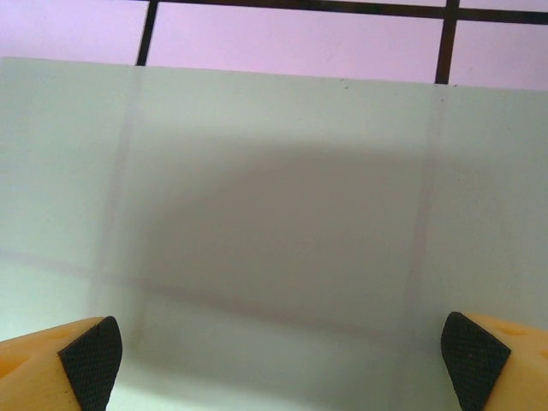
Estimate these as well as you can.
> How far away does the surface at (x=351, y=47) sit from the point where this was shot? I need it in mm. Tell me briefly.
The surface at (x=351, y=47) sits 107 millimeters from the camera.
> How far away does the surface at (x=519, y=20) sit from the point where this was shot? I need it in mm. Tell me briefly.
The surface at (x=519, y=20) sits 100 millimeters from the camera.
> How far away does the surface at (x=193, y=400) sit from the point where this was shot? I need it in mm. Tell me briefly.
The surface at (x=193, y=400) sits 105 millimeters from the camera.
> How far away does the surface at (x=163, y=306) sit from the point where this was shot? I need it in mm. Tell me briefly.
The surface at (x=163, y=306) sits 109 millimeters from the camera.
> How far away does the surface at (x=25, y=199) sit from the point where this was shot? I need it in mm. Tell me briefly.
The surface at (x=25, y=199) sits 121 millimeters from the camera.
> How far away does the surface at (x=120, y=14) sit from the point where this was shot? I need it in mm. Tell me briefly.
The surface at (x=120, y=14) sits 121 millimeters from the camera.
